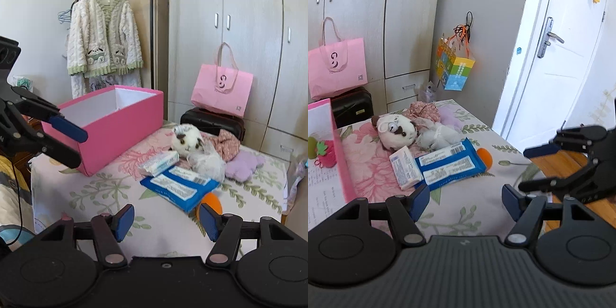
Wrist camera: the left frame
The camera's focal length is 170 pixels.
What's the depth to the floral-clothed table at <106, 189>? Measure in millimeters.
323 mm
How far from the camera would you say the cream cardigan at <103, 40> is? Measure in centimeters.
96.9 cm
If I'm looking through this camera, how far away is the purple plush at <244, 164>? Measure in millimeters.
326 mm
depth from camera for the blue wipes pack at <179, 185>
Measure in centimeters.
29.2 cm
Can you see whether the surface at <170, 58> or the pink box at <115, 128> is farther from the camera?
The surface at <170, 58>
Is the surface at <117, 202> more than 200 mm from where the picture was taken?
Yes
